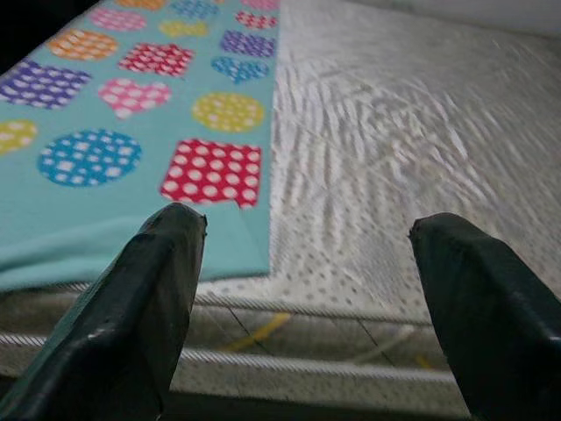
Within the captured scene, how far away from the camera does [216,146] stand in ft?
1.875

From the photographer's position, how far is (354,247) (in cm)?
46.7

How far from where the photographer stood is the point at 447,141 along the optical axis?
704 millimetres

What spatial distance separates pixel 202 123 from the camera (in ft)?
2.005

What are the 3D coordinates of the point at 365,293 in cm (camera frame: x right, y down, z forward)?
(9.7, 9.8, 42.0)

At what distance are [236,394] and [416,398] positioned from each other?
231 millimetres

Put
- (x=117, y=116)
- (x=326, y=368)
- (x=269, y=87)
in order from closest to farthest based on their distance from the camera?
1. (x=326, y=368)
2. (x=117, y=116)
3. (x=269, y=87)

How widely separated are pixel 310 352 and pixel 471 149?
1.726 ft

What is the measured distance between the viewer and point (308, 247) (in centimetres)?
45.6

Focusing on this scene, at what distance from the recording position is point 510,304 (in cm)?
6.2

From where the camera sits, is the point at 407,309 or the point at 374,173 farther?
the point at 374,173

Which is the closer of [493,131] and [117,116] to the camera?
[117,116]

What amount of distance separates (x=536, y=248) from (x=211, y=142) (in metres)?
0.513

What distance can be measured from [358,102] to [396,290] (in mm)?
467

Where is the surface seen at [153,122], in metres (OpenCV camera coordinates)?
(-0.213, -0.145, 0.593)

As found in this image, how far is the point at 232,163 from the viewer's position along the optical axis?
54.8cm

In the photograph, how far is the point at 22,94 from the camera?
0.588 m

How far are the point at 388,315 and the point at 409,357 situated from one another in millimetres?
54

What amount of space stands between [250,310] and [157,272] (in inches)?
13.08

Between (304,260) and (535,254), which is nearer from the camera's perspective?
(304,260)

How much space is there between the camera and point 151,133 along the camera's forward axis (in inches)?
22.45

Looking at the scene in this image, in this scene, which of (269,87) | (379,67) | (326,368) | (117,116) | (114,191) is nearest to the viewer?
(326,368)

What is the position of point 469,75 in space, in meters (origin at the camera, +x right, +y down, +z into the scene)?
(0.512, -0.367, 0.978)
